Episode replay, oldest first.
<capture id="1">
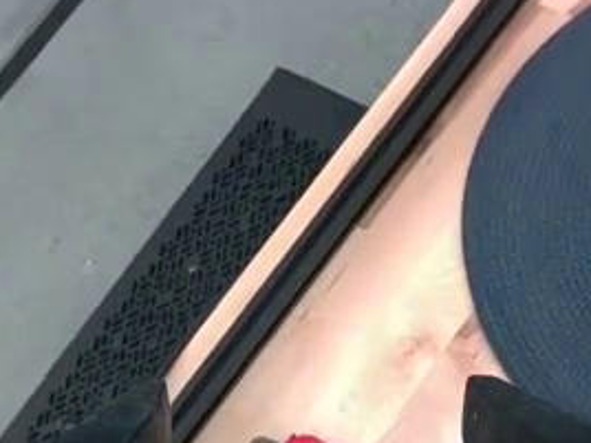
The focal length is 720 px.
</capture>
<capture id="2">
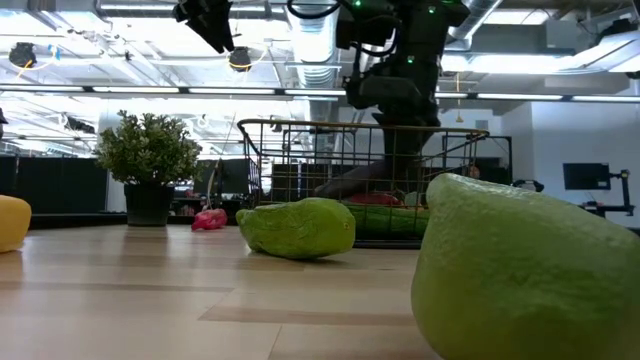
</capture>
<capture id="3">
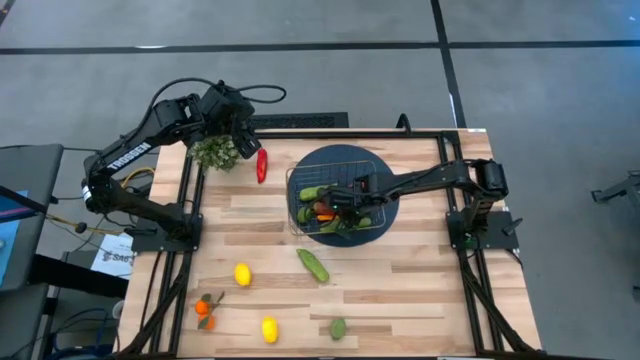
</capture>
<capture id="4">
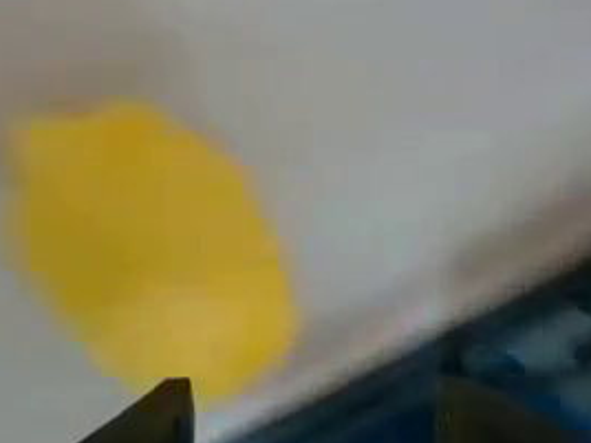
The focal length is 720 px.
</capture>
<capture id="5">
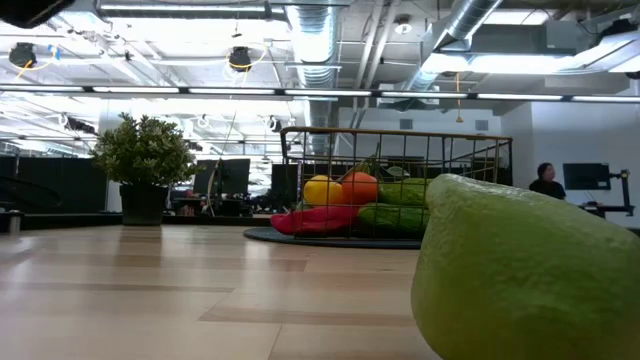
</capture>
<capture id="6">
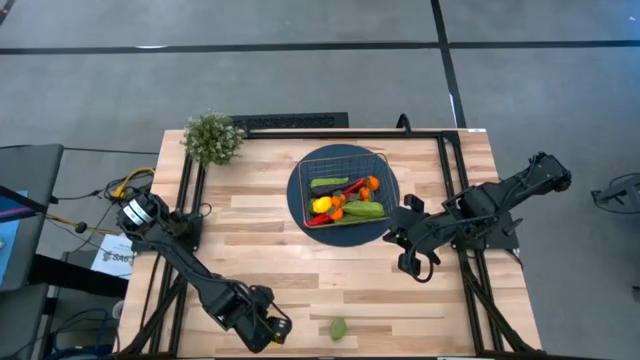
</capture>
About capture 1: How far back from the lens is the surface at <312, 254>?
Approx. 0.47 m.
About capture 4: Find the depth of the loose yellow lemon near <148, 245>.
Approx. 0.12 m.
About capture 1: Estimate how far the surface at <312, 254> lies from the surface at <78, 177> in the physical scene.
Approx. 1.30 m.
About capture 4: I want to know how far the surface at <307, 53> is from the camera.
Approx. 0.16 m.
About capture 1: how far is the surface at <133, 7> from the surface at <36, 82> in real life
Approx. 0.31 m.
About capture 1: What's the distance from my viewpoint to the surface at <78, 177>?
Approx. 1.65 m.
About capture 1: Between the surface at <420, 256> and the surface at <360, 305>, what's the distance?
Approx. 0.05 m.
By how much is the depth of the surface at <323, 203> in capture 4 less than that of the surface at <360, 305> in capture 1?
0.28 m.
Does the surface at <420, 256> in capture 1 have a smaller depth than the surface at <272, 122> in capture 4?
No.
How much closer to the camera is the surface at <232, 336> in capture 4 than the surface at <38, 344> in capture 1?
1.36 m.
